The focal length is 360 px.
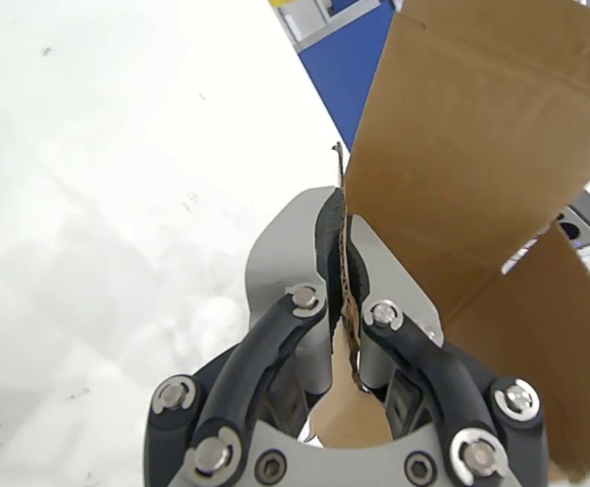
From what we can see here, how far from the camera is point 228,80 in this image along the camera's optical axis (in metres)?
0.465

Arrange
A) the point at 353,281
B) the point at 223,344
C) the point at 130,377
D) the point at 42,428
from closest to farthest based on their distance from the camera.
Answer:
the point at 353,281
the point at 42,428
the point at 130,377
the point at 223,344

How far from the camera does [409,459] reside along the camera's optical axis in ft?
0.200

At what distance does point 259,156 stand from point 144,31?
19.0 centimetres

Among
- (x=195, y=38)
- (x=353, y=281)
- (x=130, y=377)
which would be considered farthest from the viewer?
(x=195, y=38)

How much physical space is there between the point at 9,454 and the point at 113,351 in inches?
3.27

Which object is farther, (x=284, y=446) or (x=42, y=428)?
(x=42, y=428)

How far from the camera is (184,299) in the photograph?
0.345 metres

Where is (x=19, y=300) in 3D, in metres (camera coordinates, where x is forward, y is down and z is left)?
(0.247, 0.037, 0.178)

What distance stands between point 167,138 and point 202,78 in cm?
11.0

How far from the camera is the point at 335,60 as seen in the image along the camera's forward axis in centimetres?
110.2

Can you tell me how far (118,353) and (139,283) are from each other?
0.057m

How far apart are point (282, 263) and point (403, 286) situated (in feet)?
0.115

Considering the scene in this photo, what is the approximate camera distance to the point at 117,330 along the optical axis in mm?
292

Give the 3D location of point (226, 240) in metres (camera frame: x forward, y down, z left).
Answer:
(0.403, -0.003, 0.074)

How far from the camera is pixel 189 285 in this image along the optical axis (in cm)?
35.3

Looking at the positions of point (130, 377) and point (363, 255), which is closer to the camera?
point (363, 255)

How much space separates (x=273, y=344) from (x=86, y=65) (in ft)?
1.123

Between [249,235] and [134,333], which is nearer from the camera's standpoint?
[134,333]

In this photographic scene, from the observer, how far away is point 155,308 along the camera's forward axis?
32.1 cm

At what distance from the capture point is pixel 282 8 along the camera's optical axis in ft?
6.974

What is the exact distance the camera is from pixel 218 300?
0.377m

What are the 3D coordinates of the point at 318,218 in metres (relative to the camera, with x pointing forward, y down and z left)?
(0.117, -0.008, -0.008)
